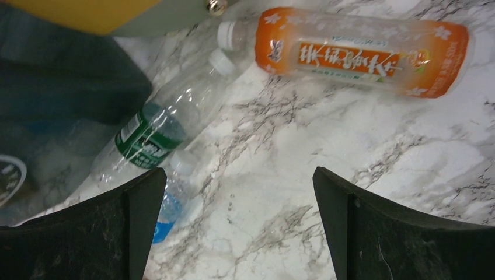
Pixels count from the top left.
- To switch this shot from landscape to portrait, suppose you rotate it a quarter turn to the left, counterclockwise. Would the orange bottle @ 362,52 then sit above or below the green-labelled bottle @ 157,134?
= above
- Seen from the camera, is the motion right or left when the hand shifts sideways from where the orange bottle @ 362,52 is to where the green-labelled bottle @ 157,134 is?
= left
